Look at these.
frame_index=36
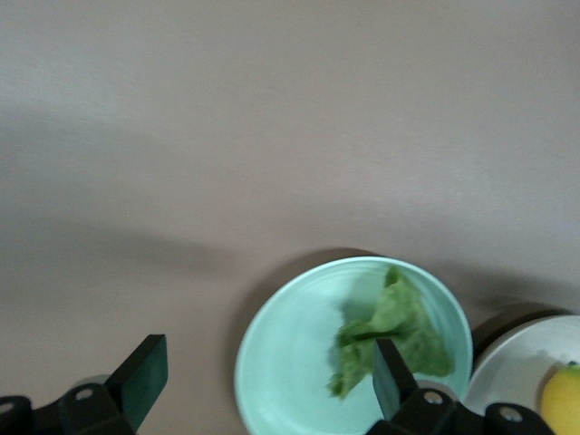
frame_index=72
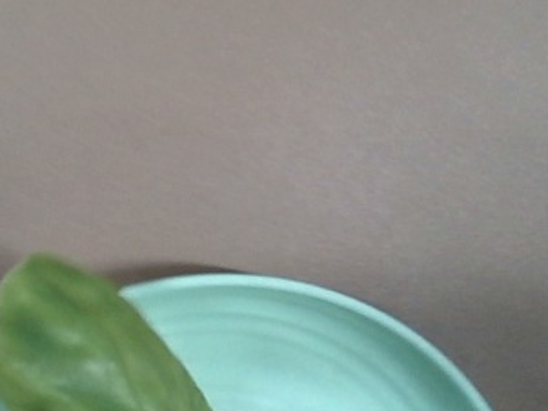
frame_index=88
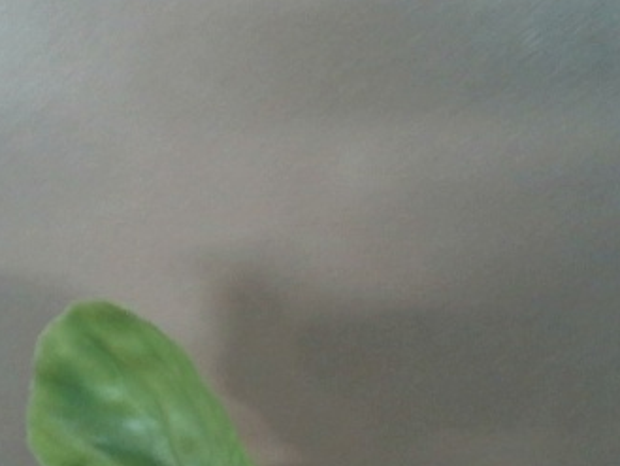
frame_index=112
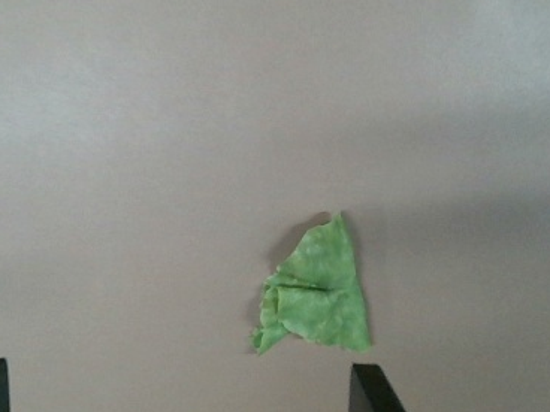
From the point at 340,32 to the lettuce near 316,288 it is eight inches.
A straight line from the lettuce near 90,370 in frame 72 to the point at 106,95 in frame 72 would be four inches long.
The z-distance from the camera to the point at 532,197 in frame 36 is twelve inches.
